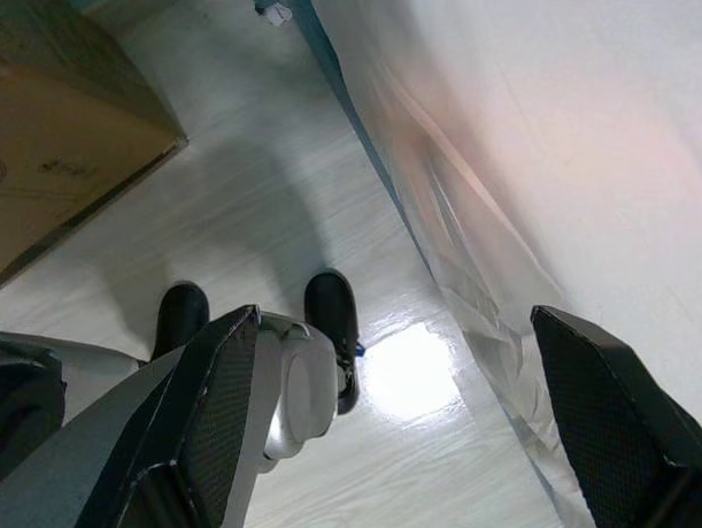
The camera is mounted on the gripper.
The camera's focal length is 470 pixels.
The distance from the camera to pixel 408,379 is 63.7 cm.
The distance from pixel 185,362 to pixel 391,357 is 57.3 cm.
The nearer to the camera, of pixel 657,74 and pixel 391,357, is pixel 657,74.
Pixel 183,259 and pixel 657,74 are 57.4 cm apart.
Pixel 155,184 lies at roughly 63.1 cm from the camera.
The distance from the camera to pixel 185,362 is 8.1 cm.
